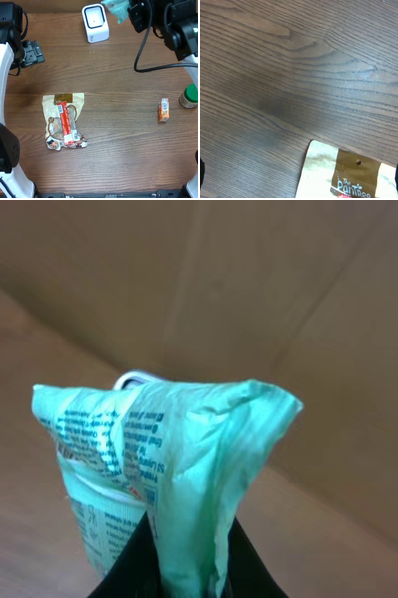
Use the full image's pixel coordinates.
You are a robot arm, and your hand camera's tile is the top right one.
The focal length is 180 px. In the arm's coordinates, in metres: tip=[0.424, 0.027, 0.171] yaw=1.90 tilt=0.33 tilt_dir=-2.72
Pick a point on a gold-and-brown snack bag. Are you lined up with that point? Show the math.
Gold-and-brown snack bag: pixel (352, 177)
Going straight down, the gripper lands at: (300, 110)
Error right in the image ≈ 0.077 m
Error up in the image ≈ -0.095 m
Image right, in the arm's axes = (cos(yaw), sin(yaw)) = (cos(1.90), sin(1.90)) = (-0.323, 0.946)
Image up, in the arm's axes = (-sin(yaw), cos(yaw)) = (-0.946, -0.323)
Move = error right × image right + error up × image up = 0.077 × (-0.323, 0.946) + (-0.095) × (-0.946, -0.323) = (0.065, 0.104) m
Goal = tip + move = (0.424, 0.027) + (0.065, 0.104) = (0.489, 0.131) m
Length of the move = √(0.065² + 0.104²) = 0.123 m
Lined up (within 0.02 m)? 0.123 ≥ 0.02, so no
